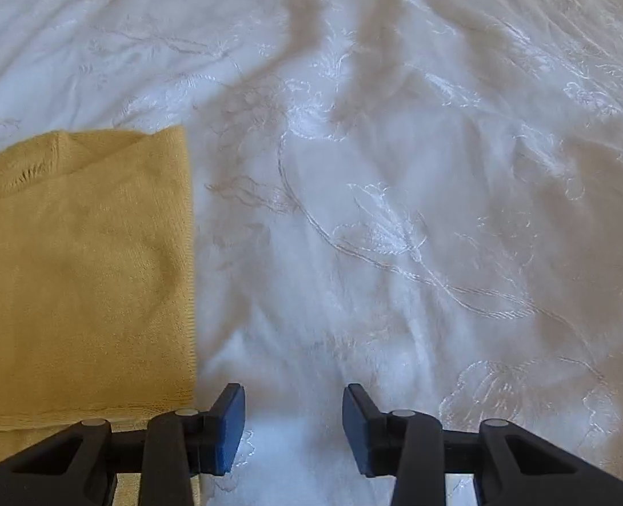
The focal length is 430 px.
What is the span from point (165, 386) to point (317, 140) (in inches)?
6.07

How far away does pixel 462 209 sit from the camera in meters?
0.221

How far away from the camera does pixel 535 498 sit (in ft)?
0.176

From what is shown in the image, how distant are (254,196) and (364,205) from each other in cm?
5.6

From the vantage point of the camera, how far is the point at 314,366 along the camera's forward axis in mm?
177

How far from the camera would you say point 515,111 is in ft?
0.864

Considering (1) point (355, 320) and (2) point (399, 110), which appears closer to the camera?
(1) point (355, 320)

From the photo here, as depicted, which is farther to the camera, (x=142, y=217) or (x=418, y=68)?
(x=418, y=68)

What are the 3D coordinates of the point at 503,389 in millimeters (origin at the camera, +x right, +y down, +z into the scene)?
(86, 59, 169)

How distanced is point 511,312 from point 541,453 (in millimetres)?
127

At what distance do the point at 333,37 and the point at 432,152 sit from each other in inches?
5.35

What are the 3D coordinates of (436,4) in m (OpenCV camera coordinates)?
(0.122, -0.245, 0.353)

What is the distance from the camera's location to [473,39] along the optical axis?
319 mm

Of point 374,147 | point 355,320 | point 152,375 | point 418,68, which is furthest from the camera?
point 418,68

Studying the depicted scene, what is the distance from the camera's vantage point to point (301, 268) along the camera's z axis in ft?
0.647

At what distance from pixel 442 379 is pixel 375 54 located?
9.24 inches

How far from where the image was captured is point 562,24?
376 millimetres

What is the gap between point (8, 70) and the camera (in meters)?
0.261

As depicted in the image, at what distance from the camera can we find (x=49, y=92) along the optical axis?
248 millimetres

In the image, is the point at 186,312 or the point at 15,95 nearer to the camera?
the point at 186,312

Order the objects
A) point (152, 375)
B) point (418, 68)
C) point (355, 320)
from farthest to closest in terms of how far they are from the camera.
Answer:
point (418, 68) > point (355, 320) > point (152, 375)

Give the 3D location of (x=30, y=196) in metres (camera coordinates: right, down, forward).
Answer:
(-0.157, -0.036, 0.201)

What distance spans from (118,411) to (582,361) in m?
0.209
